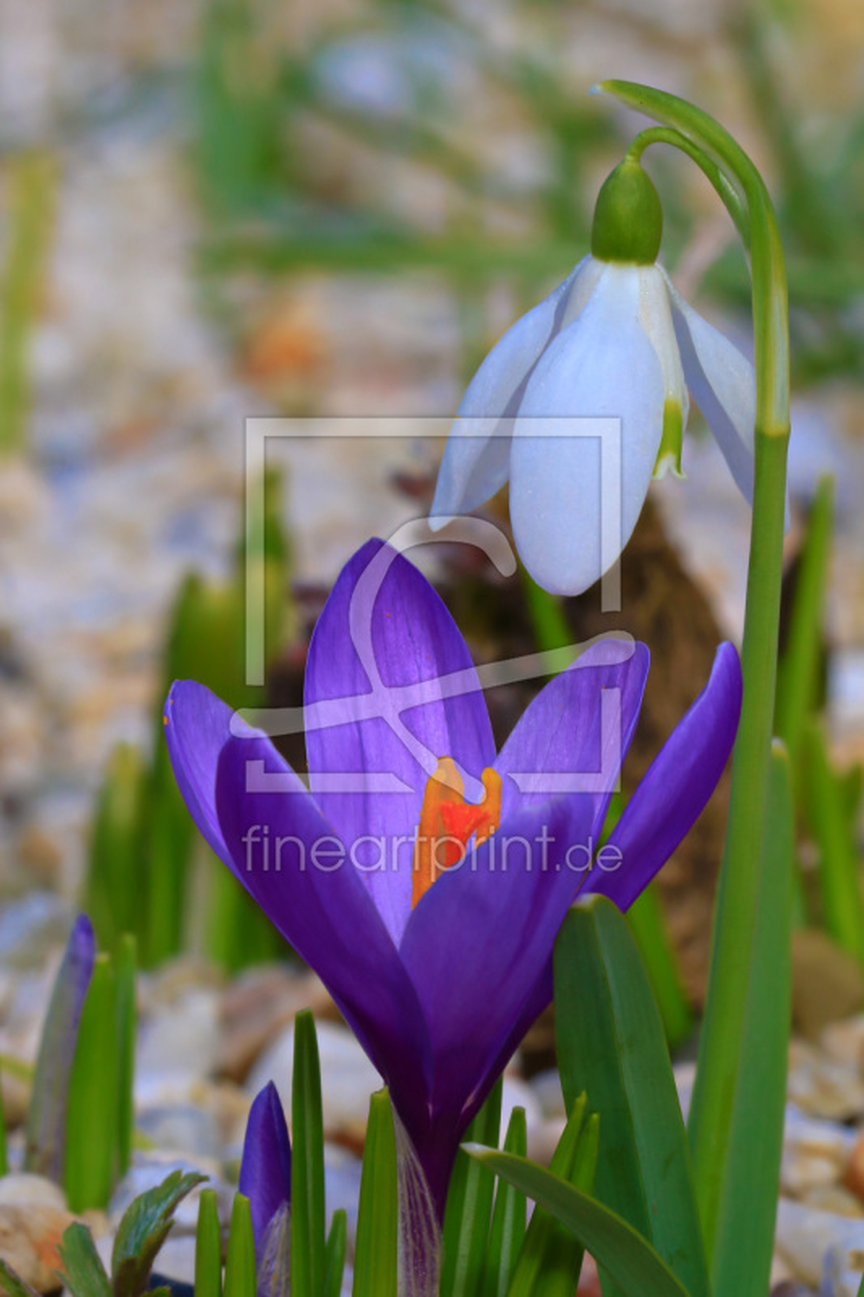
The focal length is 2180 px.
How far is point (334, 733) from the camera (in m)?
0.178
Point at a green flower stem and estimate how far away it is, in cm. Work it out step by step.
Pixel: (754, 649)
Opposite edges: (714, 1241), (738, 146)
Size in pixels = √((738 − 714)² + (1241 − 146)²) = 1095 px
Physical size ≈ 8.7 cm
Distance = focal length × physical size ÷ size in pixels = 2180 × 8.7 ÷ 1095 = 17.3 cm
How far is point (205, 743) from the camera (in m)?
0.169
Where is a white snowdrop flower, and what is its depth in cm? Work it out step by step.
Pixel: (597, 376)
Opposite edges: (519, 552), (658, 198)
Size in pixels = √((658 − 519)² + (552 − 198)²) = 380 px
Physical size ≈ 2.9 cm
Distance = focal length × physical size ÷ size in pixels = 2180 × 2.9 ÷ 380 = 16.6 cm
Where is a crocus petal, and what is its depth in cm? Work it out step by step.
Pixel: (320, 907)
Opposite edges: (229, 741), (423, 1101)
Size in pixels = √((423 − 229)² + (1101 − 741)²) = 409 px
Physical size ≈ 2.9 cm
Distance = focal length × physical size ÷ size in pixels = 2180 × 2.9 ÷ 409 = 15.5 cm
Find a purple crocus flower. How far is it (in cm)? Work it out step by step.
Pixel: (487, 834)
Opposite edges: (433, 590), (438, 1213)
Size in pixels = √((438 − 433)² + (1213 − 590)²) = 623 px
Physical size ≈ 4.7 cm
Distance = focal length × physical size ÷ size in pixels = 2180 × 4.7 ÷ 623 = 16.4 cm
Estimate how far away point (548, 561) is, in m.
0.163
